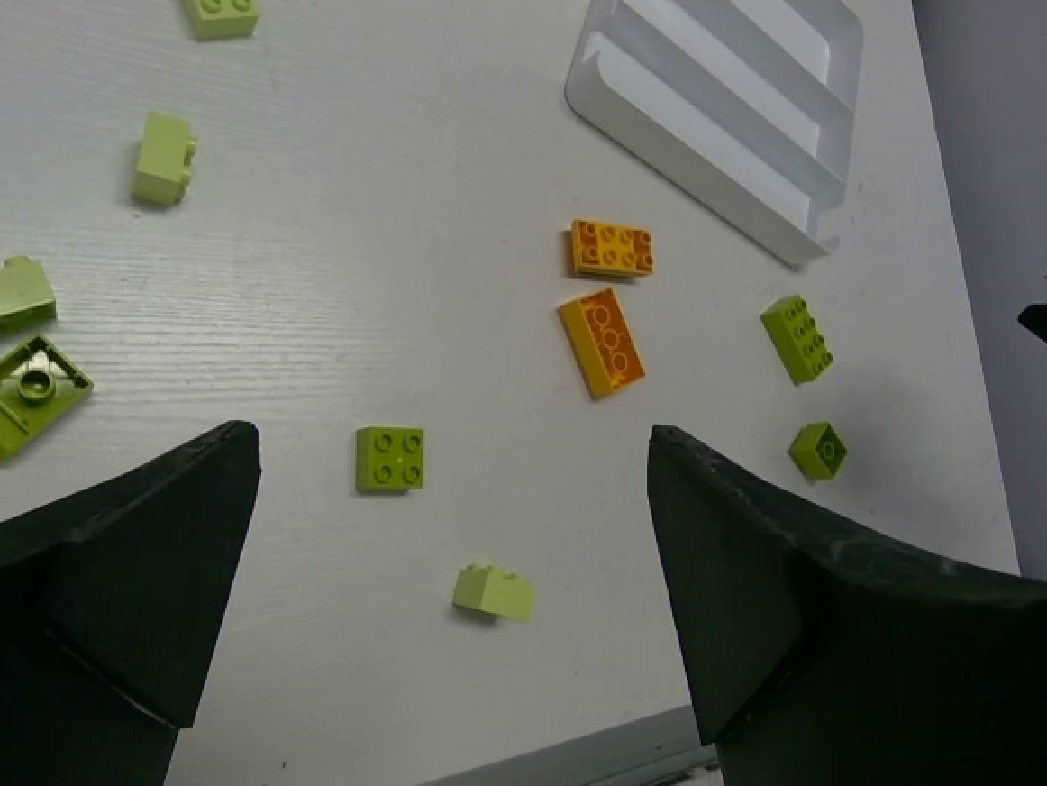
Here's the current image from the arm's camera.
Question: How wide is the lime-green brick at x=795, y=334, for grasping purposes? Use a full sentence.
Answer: The width of the lime-green brick at x=795, y=334 is 3.6 centimeters.

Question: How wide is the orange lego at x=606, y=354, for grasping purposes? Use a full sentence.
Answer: The width of the orange lego at x=606, y=354 is 4.0 centimeters.

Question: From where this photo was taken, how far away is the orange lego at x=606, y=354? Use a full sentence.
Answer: From the viewpoint of this photo, the orange lego at x=606, y=354 is 45.8 centimeters away.

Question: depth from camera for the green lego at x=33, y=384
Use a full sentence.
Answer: The distance between the camera and the green lego at x=33, y=384 comes out to 30.2 centimeters.

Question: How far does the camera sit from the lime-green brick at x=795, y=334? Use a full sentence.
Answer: Looking through the camera, the lime-green brick at x=795, y=334 is about 55.2 centimeters away.

